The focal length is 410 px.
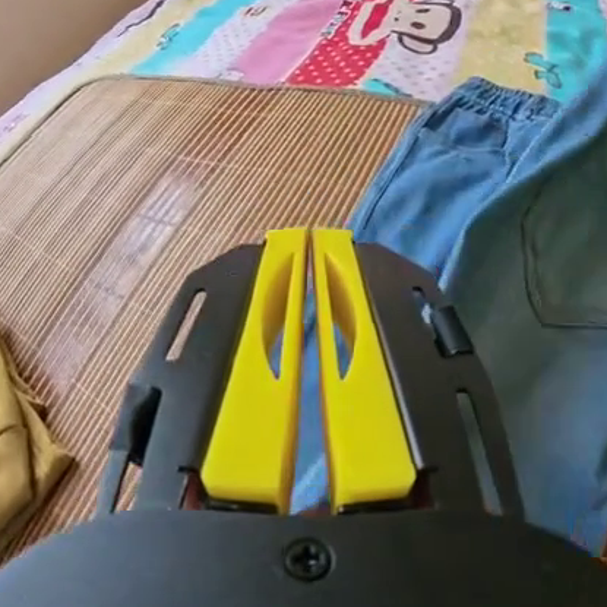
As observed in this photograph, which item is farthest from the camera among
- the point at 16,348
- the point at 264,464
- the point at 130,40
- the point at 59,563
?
the point at 130,40

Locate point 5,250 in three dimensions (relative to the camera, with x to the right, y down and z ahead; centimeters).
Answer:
(-36.7, -5.3, 42.5)

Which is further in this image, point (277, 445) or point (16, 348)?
point (16, 348)

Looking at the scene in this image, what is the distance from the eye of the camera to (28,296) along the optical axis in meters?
0.381

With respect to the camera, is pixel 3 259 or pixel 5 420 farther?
pixel 3 259

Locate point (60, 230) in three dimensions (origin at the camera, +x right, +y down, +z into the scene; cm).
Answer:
(-28.0, -7.6, 42.0)

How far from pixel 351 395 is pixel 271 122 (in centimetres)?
41.7

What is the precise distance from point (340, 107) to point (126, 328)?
0.315 meters

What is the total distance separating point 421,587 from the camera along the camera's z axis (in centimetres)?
4.6

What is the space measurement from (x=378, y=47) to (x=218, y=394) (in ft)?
1.753

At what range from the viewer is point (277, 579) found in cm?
4.7

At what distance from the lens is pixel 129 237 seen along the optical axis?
39.1 cm

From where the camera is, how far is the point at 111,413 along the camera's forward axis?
0.300 metres

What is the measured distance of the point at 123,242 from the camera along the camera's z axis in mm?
390

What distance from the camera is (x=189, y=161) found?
42.9 cm

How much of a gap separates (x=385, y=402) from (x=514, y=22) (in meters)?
0.613

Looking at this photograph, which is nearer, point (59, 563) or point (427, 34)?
point (59, 563)

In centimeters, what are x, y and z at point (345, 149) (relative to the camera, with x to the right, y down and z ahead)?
(4.2, -15.0, 38.2)

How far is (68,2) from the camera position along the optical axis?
874 mm

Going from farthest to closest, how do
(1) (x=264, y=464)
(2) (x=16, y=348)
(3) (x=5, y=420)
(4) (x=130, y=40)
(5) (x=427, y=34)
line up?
(4) (x=130, y=40) → (5) (x=427, y=34) → (2) (x=16, y=348) → (3) (x=5, y=420) → (1) (x=264, y=464)

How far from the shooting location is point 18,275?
1.309 ft

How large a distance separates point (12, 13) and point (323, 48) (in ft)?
3.209

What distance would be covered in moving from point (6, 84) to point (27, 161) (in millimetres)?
648
